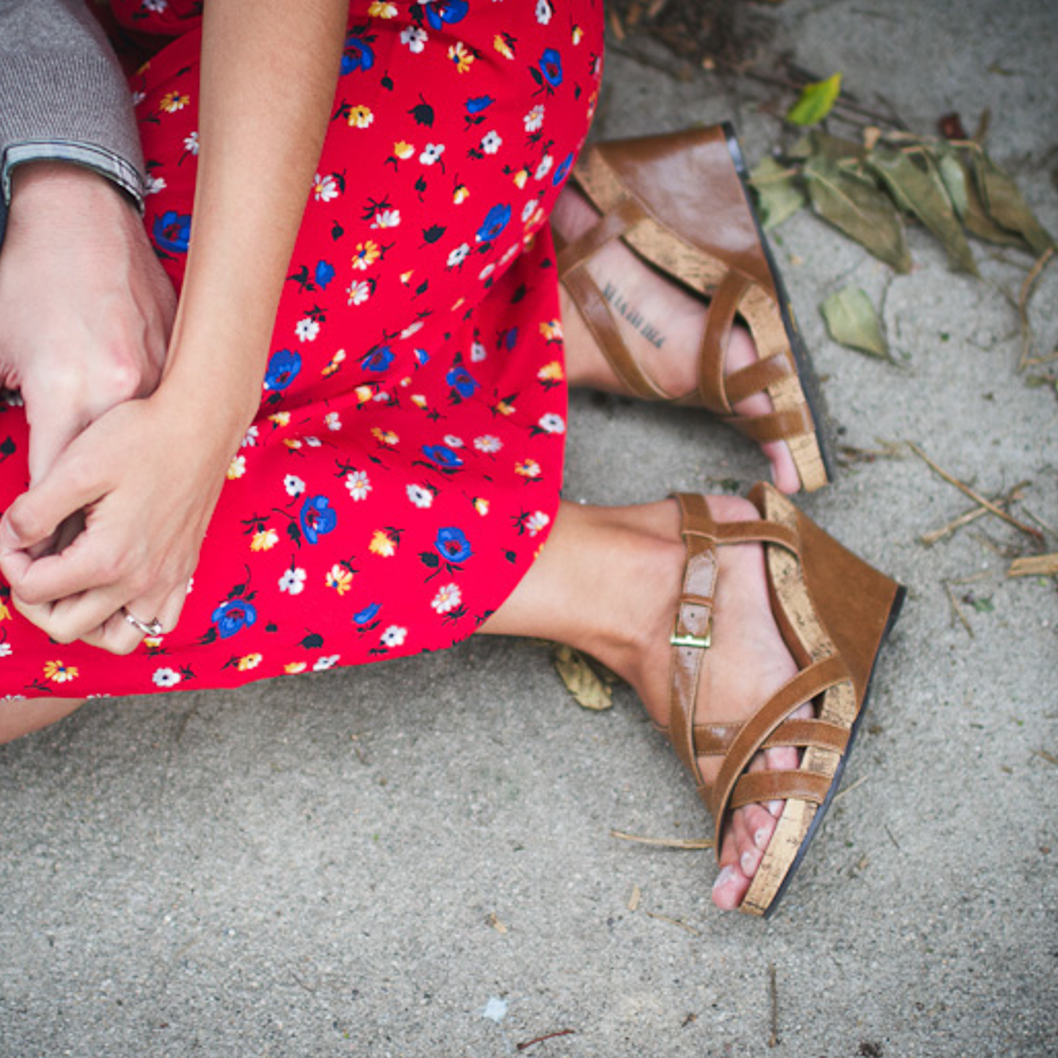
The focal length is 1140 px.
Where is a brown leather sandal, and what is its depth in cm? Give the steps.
Pixel: (828, 674)
Opposite edges: (766, 912), (787, 501)
Size in the image = sqrt((787 - 766)^2 + (912 - 501)^2) = 412 px
Physical size ≈ 20.9 cm
Distance = focal length * physical size / size in the image = 1140 * 20.9 / 412 = 57.8 cm
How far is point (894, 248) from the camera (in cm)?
75.3
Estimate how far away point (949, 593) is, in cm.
66.8
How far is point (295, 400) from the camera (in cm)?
52.3
